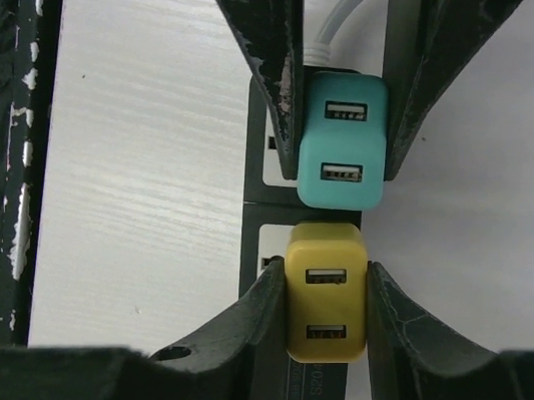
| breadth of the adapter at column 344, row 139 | 1.0in |
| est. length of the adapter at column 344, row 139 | 1.6in |
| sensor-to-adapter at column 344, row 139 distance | 5.0in |
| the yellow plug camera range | 5.2in |
